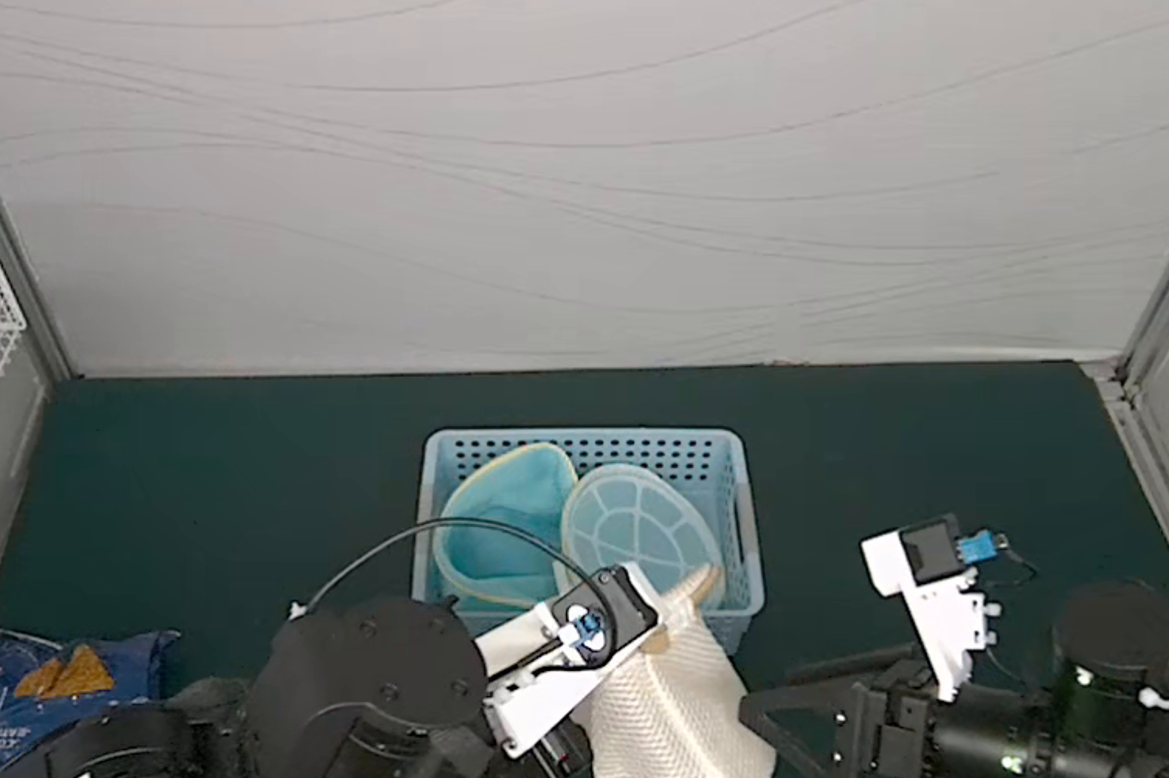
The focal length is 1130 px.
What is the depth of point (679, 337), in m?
1.240
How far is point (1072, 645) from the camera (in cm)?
50.9
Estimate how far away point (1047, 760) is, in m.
0.554
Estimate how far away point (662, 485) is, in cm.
109.2
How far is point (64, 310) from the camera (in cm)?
120.5
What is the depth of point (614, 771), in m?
0.616
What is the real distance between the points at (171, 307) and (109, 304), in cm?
6.2
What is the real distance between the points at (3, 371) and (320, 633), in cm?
52.7
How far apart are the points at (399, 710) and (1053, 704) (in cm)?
31.9
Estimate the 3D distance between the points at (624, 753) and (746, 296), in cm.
71.2
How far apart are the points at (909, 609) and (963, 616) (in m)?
0.028
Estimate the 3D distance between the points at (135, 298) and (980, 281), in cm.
88.3
